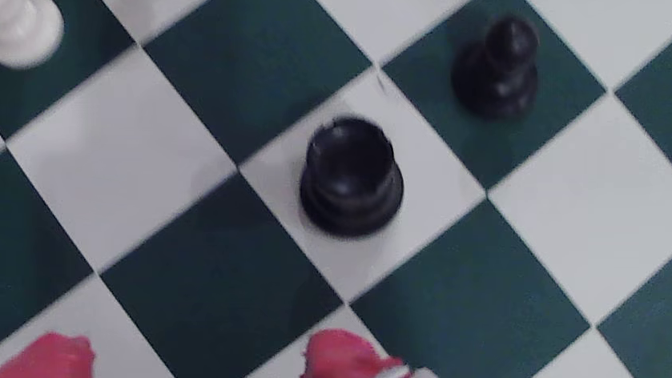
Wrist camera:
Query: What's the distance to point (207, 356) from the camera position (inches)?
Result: 8
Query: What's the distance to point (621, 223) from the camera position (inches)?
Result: 8
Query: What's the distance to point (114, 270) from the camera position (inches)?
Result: 8
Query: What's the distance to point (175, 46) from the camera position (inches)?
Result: 8
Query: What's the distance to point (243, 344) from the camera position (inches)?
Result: 8
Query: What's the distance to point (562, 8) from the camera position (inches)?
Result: 8
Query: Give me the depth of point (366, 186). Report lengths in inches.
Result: 7
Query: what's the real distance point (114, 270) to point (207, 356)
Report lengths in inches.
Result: 1
